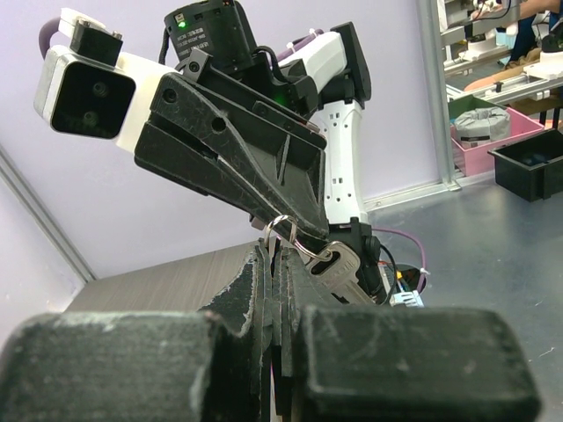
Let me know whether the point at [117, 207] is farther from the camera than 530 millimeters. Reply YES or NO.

YES

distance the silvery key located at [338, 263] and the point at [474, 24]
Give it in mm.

836 millimeters

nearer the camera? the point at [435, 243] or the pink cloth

I'd need a view that shows the pink cloth, and this one doesn't.

